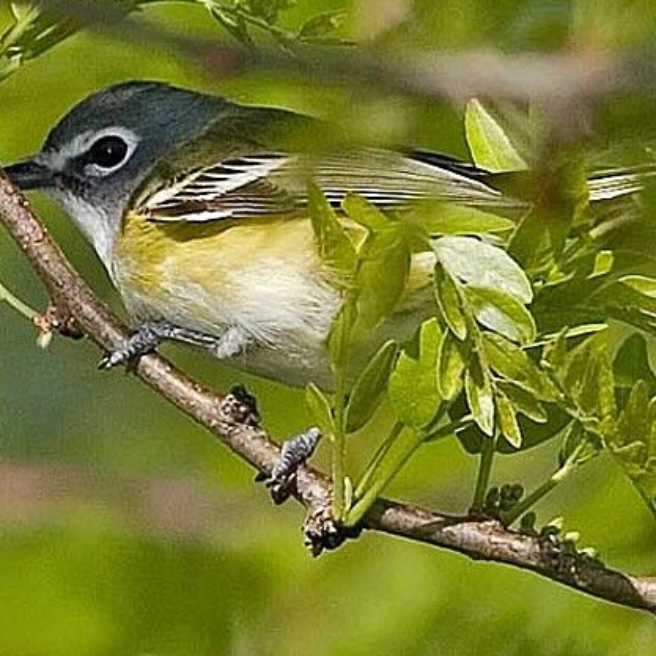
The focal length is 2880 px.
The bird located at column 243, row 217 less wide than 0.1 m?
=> Yes.
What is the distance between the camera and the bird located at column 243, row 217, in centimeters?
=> It's 56.0 cm away.
